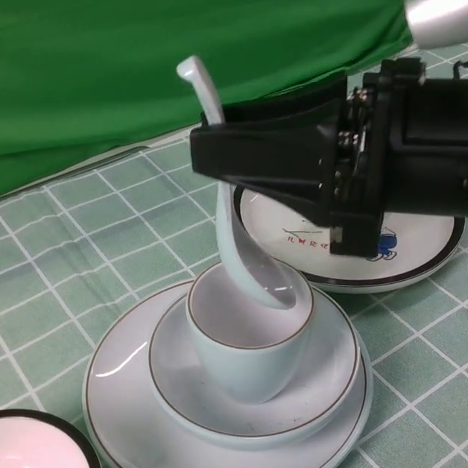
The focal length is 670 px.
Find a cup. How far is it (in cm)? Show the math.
Location: (249, 336)
Endpoints: (190, 333), (309, 333)
Size in the image = 309 - 190 = 119 px
Physical size ≈ 6.5 cm
Depth = focal length * physical size / size in the image = 670 * 6.5 / 119 = 36.6 cm
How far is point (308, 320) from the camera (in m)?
0.371
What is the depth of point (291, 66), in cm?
74.4
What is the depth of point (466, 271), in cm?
53.0
